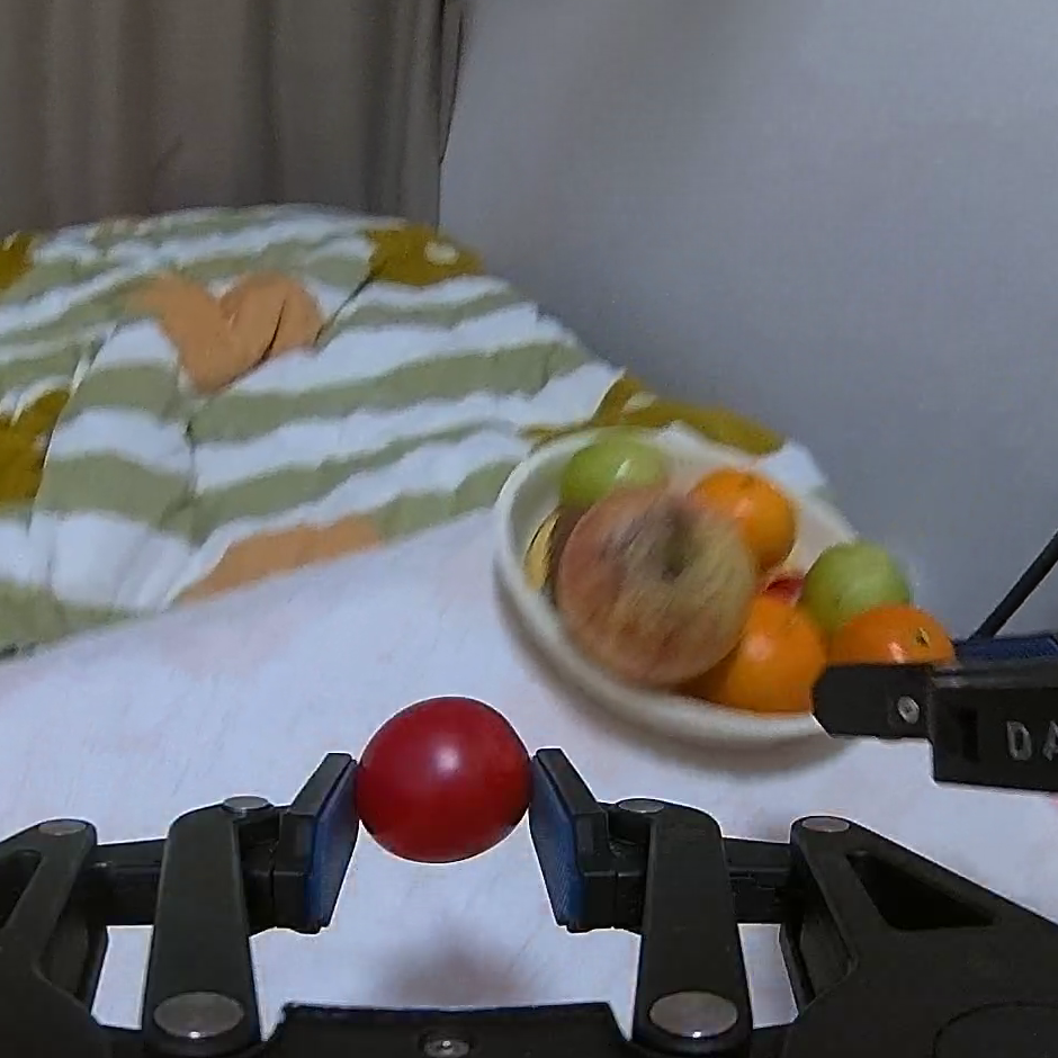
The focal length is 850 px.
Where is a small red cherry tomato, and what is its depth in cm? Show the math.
Position in the image: (445, 771)
Edge pixels: (443, 698), (443, 862)
Size in the image = 862 - 698 = 164 px
Actual size ≈ 2.9 cm
Depth = focal length * actual size / size in the image = 850 * 2.9 / 164 = 15.0 cm
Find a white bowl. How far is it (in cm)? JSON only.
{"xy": [532, 492], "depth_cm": 39.7}
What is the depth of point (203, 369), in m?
0.799
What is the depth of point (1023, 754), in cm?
11.8
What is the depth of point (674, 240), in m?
0.986
